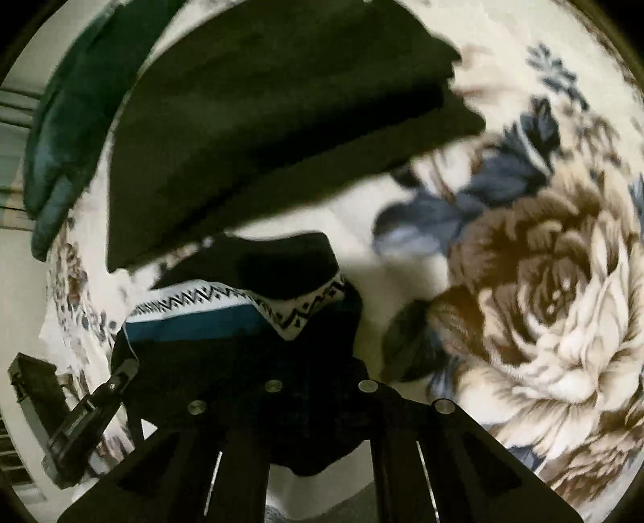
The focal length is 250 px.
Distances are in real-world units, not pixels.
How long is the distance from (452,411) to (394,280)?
7.3cm

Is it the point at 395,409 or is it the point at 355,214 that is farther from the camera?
the point at 355,214

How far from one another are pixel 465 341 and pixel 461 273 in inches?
1.36

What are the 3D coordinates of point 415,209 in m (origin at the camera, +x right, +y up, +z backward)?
(0.049, 0.034, -0.121)

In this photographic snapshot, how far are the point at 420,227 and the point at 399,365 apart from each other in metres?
0.074

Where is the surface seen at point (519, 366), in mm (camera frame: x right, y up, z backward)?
(105, -50, -95)

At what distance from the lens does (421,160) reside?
4.68 inches

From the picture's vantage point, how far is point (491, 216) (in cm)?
10.5

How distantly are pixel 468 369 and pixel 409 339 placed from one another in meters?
0.038

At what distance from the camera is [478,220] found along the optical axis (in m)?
0.108

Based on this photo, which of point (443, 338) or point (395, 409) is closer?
point (395, 409)

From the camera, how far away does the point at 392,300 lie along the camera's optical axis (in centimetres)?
12.6

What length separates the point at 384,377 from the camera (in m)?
0.126

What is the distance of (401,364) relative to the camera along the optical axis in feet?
0.402

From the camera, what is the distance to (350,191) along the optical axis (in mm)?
132

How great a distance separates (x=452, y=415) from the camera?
0.068m
